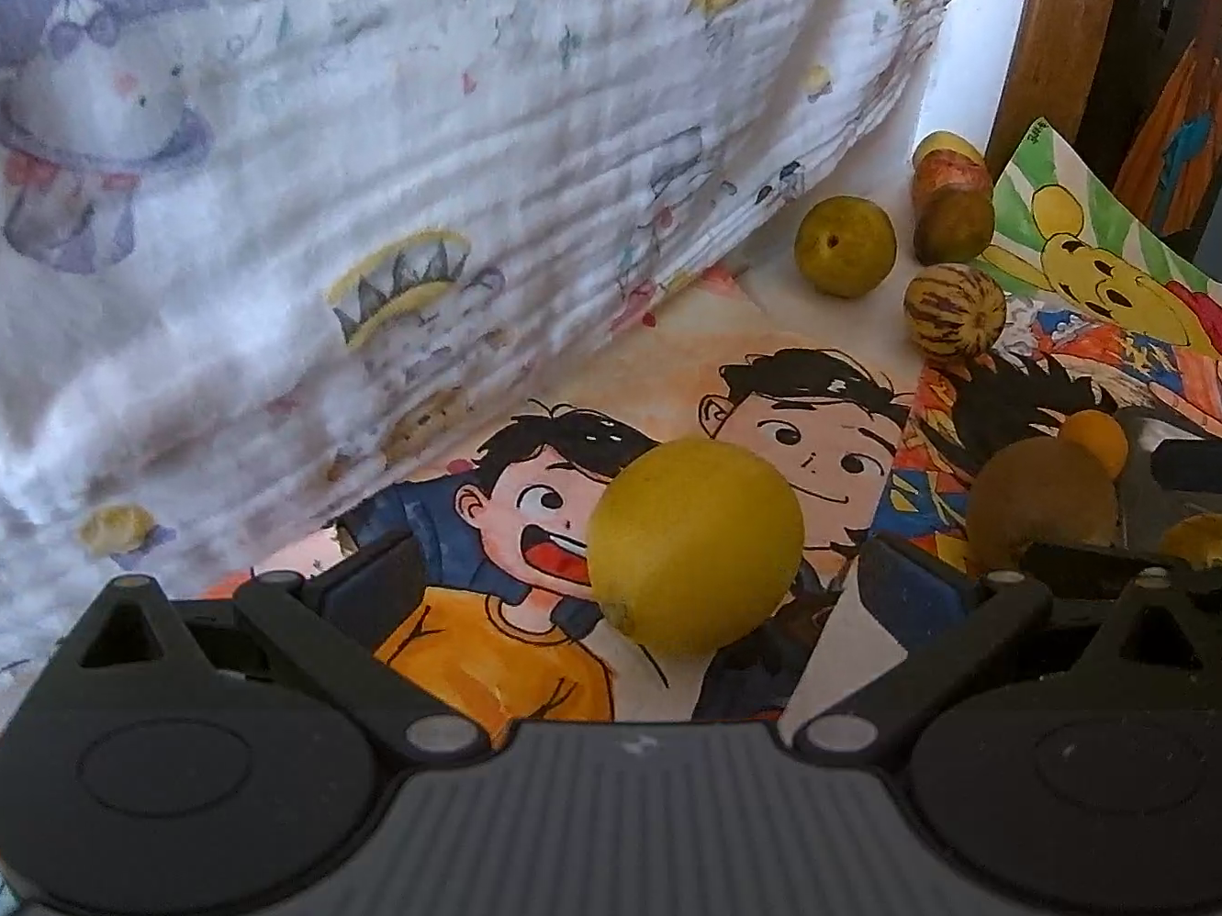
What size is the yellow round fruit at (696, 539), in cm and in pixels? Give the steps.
Actual size ≈ 5.8 cm
Edge pixels: (635, 641), (749, 452)
Size in pixels = √((749 - 635)² + (641 - 452)²) = 221 px
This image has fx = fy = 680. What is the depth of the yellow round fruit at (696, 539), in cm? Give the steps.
Depth = focal length × actual size / size in pixels = 680 × 5.8 / 221 = 17.8 cm
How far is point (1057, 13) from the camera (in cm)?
43.9
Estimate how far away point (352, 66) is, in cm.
10.6
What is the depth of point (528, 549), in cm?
20.3
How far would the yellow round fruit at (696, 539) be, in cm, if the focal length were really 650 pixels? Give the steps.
Depth = focal length × actual size / size in pixels = 650 × 5.8 / 221 = 17.1 cm
